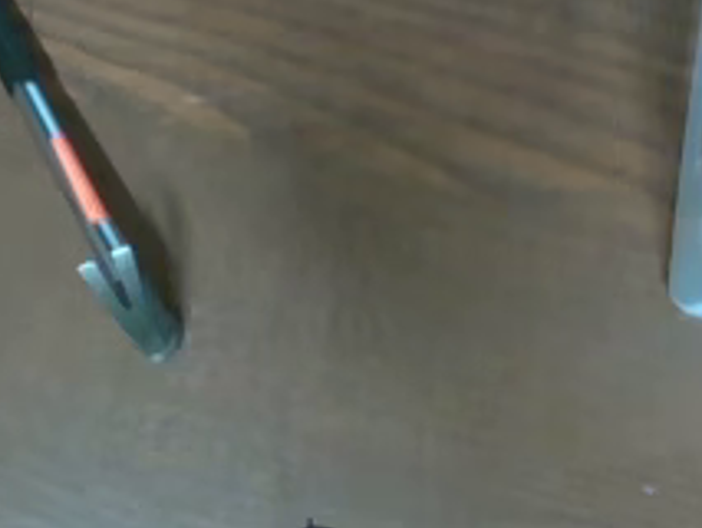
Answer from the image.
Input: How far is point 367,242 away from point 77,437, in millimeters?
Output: It's about 119 millimeters.
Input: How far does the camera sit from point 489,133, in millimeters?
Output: That's 390 millimeters.
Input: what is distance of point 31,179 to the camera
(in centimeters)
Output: It's about 36.9 centimeters away.
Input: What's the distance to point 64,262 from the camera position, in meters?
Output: The depth is 0.365 meters.
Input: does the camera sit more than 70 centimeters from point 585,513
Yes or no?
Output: no
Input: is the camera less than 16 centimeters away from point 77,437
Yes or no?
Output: no
